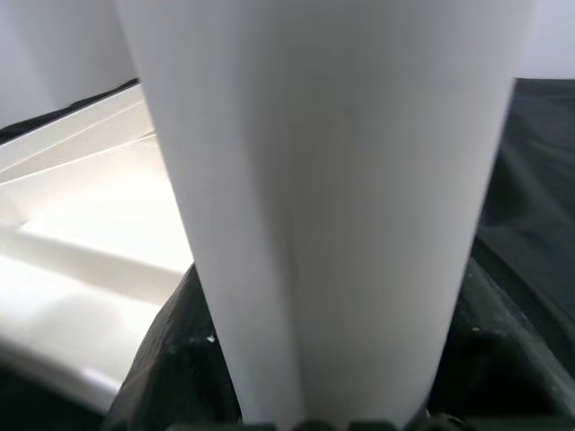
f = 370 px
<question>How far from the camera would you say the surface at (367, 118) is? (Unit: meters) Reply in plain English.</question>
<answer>The depth at the surface at (367, 118) is 0.048 metres.</answer>
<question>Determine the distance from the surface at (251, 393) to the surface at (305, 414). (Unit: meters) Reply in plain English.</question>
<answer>The actual distance between the surface at (251, 393) and the surface at (305, 414) is close to 0.010 metres.</answer>
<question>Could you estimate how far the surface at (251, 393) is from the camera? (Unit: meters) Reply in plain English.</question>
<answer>The surface at (251, 393) is at a depth of 0.062 metres.</answer>
